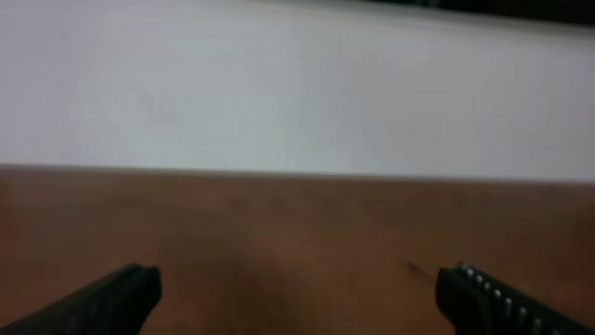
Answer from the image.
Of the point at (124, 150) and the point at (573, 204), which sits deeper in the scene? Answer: the point at (573, 204)
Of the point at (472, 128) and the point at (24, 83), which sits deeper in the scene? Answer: the point at (472, 128)
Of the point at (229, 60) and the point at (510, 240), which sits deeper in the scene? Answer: the point at (510, 240)
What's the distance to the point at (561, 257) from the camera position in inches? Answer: 24.4 in
